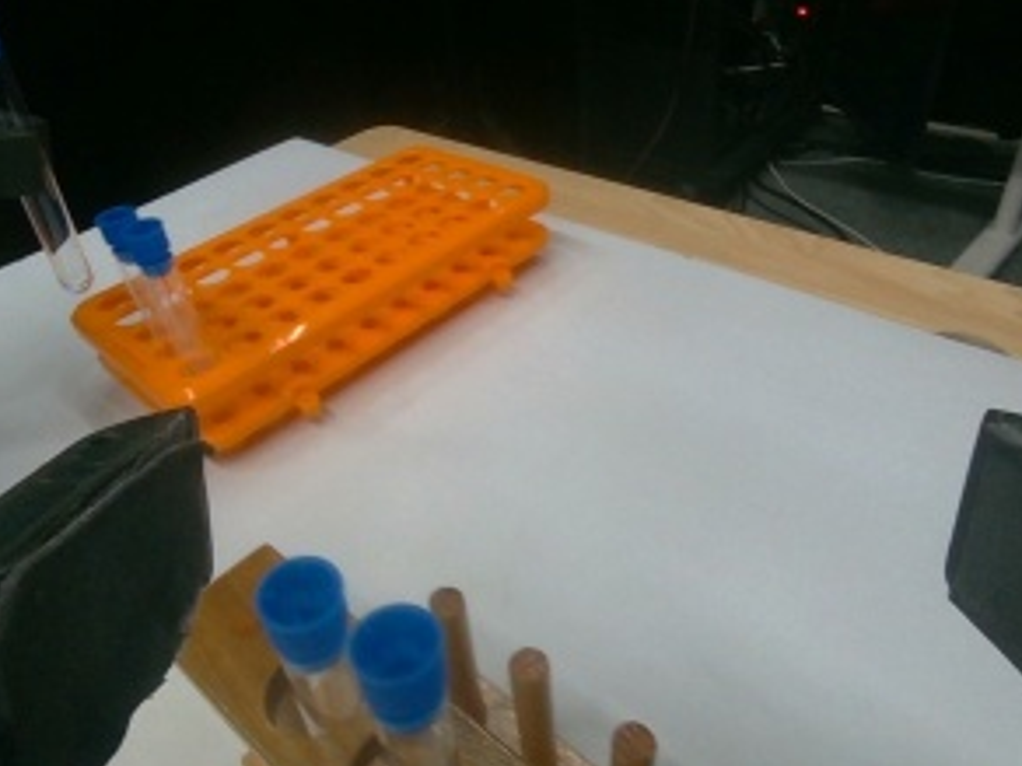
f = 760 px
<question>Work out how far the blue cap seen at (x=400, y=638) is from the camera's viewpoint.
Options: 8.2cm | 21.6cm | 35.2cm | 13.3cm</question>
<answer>13.3cm</answer>
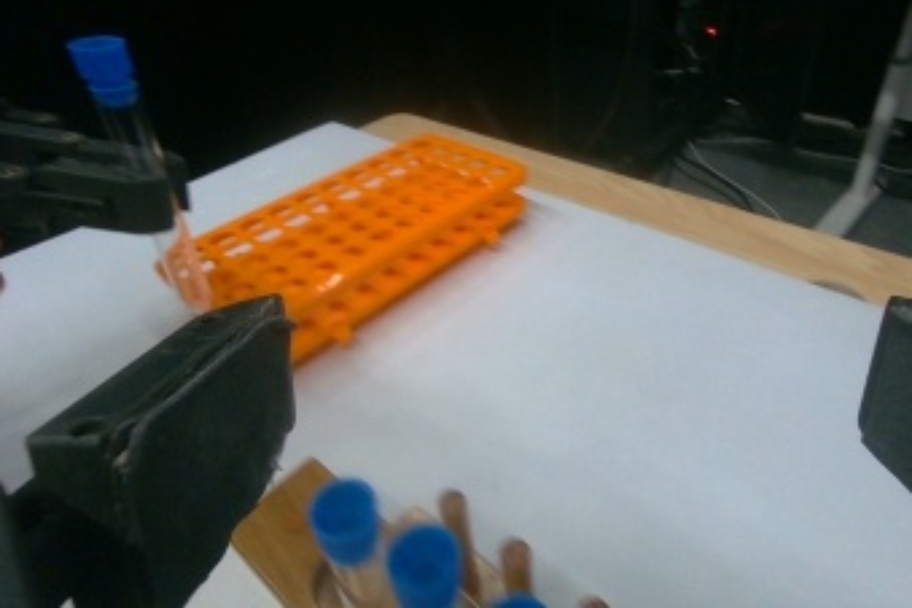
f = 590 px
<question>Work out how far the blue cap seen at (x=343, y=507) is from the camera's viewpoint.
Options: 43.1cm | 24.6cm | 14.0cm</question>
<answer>14.0cm</answer>
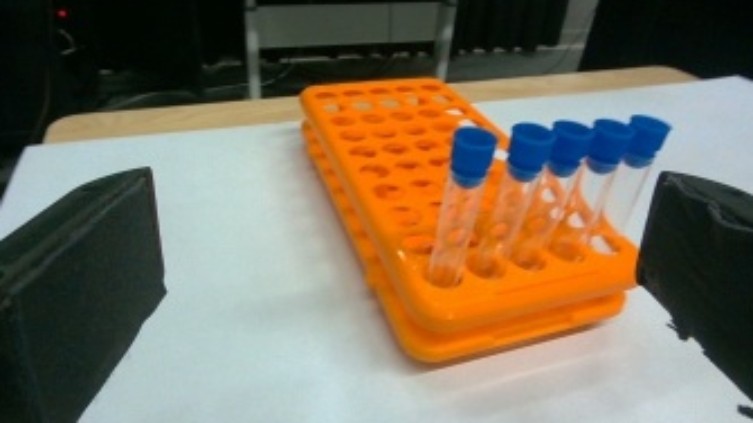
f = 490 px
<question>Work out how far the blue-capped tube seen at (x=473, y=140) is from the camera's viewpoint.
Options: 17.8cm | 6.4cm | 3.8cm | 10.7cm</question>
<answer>17.8cm</answer>
